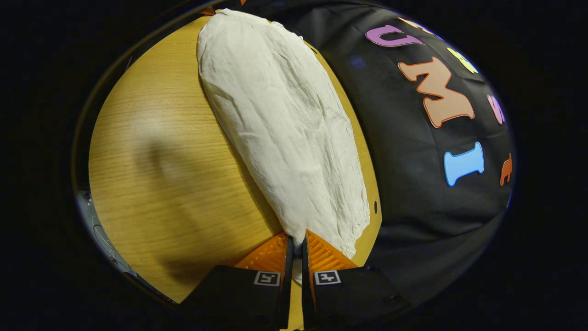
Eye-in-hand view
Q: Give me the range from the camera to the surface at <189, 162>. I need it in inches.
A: 3.5
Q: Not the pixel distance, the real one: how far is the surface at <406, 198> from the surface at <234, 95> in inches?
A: 30.6
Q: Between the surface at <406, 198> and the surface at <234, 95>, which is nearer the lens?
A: surface at <234, 95>
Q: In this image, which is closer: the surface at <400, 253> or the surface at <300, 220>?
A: surface at <300, 220>
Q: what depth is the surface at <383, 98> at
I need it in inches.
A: 21.8
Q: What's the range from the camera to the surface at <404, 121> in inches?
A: 20.2
